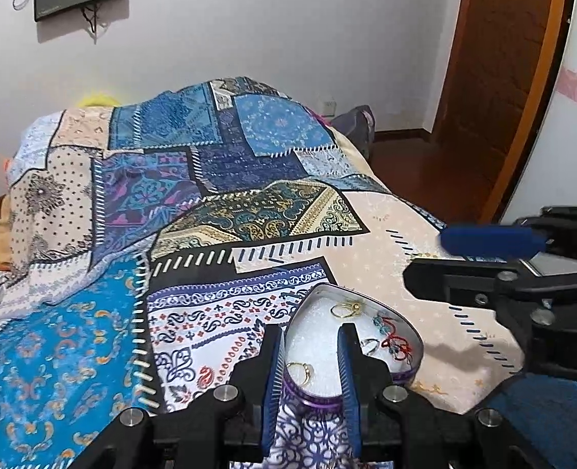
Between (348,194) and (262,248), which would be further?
(348,194)

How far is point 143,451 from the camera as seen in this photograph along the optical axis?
2.16 inches

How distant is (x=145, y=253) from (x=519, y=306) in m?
0.31

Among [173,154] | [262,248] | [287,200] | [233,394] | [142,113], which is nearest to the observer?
[233,394]

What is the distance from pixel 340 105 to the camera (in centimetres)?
172.7

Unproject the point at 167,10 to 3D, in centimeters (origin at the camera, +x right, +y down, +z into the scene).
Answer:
(-53.2, -95.7, 100.9)

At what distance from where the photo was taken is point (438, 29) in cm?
158.3

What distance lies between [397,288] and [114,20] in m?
1.42

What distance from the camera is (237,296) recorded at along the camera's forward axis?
0.26 metres

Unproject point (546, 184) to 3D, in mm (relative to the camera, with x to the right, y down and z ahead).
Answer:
(928, -204, 846)

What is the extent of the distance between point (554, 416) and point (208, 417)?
25.3 centimetres

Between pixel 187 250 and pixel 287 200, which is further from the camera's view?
pixel 287 200

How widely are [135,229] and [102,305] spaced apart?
7.07 inches

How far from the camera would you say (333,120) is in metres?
1.60

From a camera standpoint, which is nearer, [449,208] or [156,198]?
[156,198]

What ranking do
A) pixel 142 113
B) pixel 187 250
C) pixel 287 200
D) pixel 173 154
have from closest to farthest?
pixel 187 250
pixel 287 200
pixel 173 154
pixel 142 113

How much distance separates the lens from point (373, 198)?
410mm

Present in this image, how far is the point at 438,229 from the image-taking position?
365 mm

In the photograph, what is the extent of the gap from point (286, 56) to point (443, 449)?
1646mm

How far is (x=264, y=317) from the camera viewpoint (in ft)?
0.82

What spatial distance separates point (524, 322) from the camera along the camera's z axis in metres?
0.07

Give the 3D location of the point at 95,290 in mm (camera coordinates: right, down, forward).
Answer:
(-191, 51, 262)

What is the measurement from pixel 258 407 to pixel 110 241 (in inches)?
16.66
